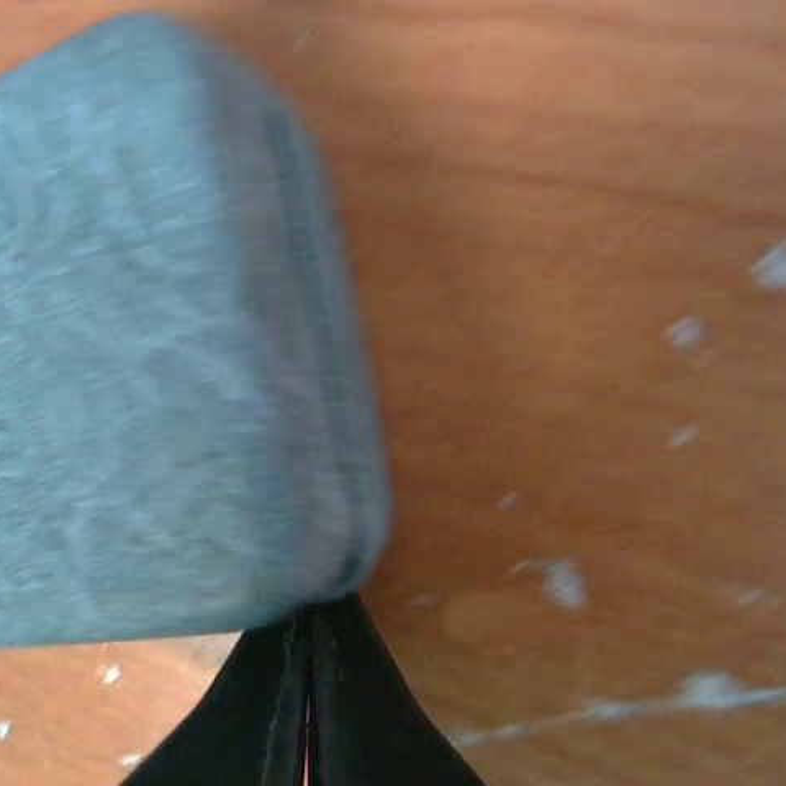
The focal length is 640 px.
Should the hand be moved left or right to match up with the grey case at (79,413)?
left
